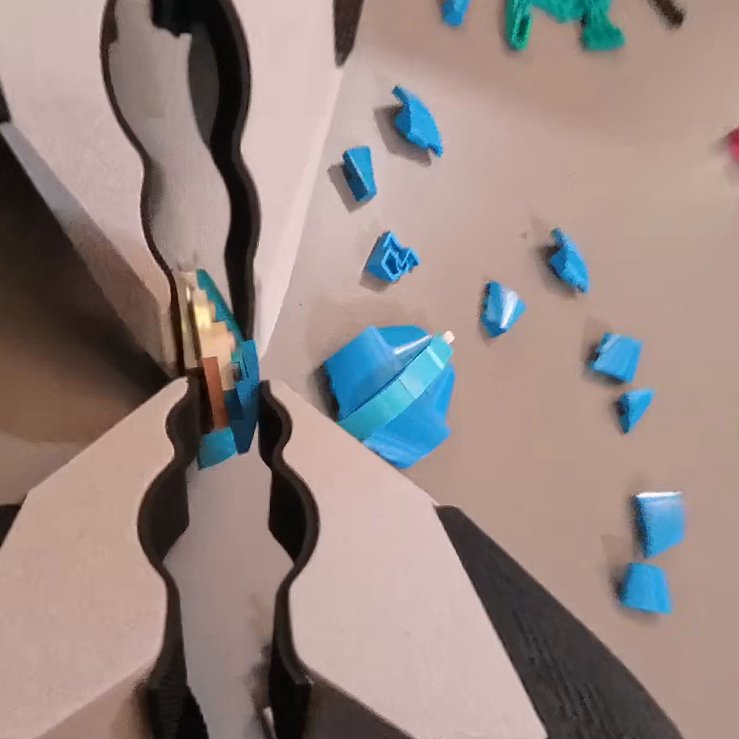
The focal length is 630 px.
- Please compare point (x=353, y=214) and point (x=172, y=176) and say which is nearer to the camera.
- point (x=172, y=176)
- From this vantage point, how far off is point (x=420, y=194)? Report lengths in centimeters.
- about 24.3 centimeters
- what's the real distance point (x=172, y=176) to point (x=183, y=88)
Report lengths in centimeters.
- about 3.1 centimeters
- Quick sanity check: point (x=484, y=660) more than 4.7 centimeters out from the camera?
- yes
